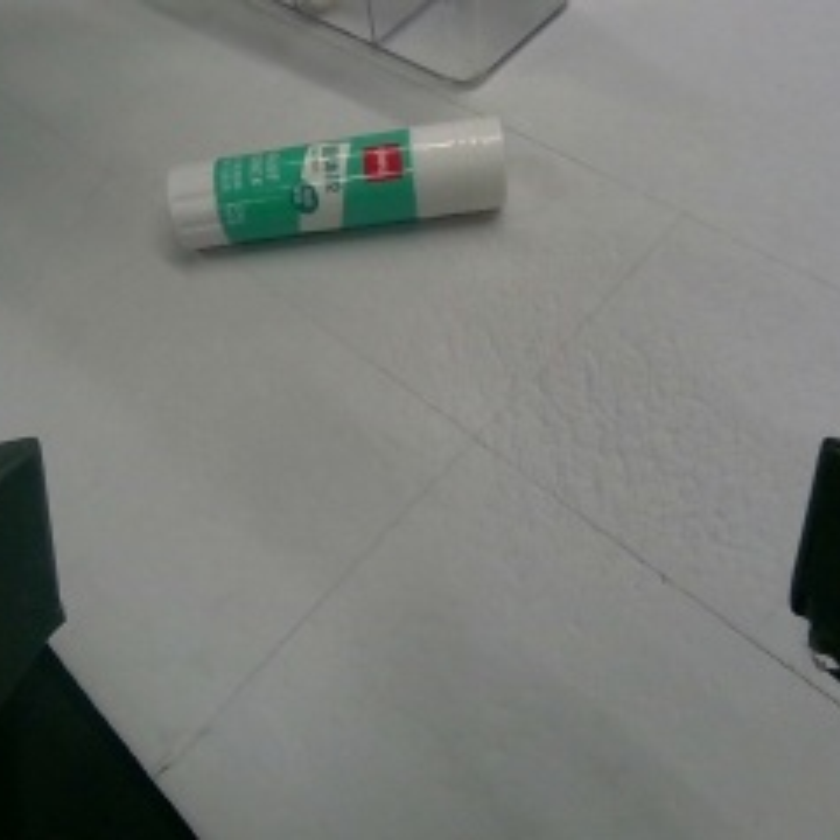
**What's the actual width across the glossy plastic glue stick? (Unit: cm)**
I'd say 2.4 centimeters.

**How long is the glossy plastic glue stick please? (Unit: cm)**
I'd guess 9.5 centimeters.

